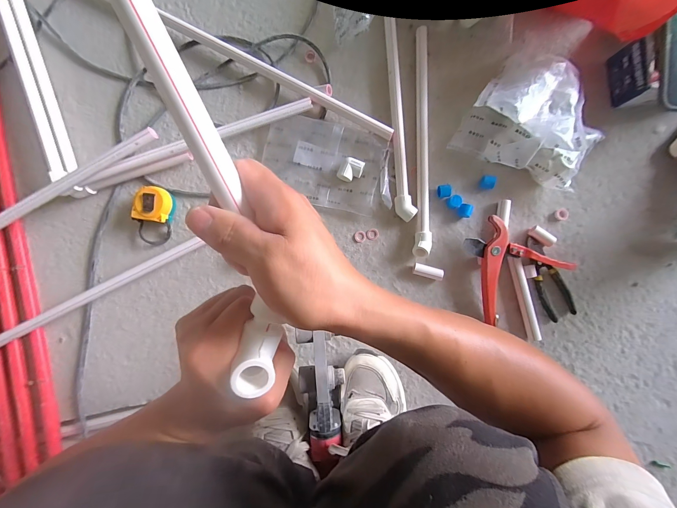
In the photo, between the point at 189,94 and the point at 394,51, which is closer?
the point at 189,94

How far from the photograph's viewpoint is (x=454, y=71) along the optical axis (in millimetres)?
559

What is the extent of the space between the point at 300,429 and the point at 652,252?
27.67 inches

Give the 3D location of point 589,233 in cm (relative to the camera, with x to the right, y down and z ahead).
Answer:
(46.2, -3.8, 53.9)

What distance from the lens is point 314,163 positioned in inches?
21.96

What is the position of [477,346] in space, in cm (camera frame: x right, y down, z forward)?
(10.5, 7.0, 22.1)

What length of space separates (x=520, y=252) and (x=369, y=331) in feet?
1.43

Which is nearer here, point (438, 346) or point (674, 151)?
point (438, 346)

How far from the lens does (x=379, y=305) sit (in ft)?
0.65

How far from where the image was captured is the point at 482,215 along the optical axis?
55.0cm

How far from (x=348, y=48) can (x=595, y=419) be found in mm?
643

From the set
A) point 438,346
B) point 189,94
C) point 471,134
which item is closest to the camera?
point 189,94

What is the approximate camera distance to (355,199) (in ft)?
1.82

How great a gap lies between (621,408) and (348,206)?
24.76 inches

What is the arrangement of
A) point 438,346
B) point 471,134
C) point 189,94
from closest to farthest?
point 189,94 < point 438,346 < point 471,134

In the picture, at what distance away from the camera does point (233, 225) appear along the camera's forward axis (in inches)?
6.99

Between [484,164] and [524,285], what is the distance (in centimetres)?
23.3

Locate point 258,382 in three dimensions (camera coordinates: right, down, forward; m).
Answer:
(-0.057, 0.091, 0.209)

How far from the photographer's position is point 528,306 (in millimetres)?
527

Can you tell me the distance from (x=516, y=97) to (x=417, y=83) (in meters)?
0.18

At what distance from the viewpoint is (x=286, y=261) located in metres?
0.17

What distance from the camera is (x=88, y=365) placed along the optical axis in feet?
1.83
